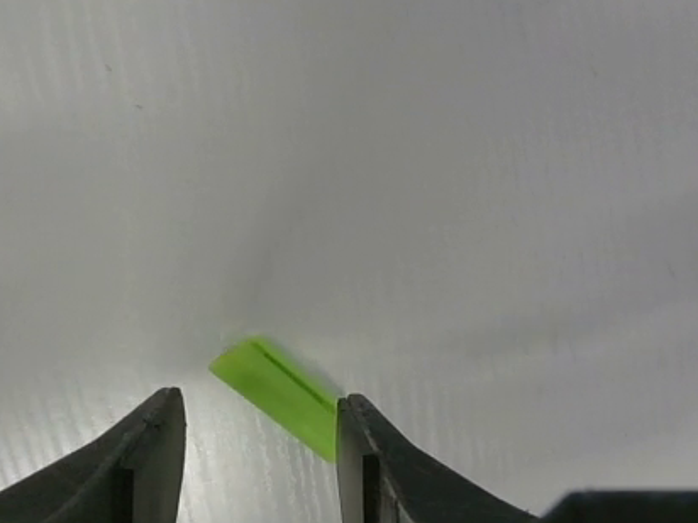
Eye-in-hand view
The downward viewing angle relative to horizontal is 79 degrees.
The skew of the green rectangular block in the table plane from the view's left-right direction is 41 degrees.
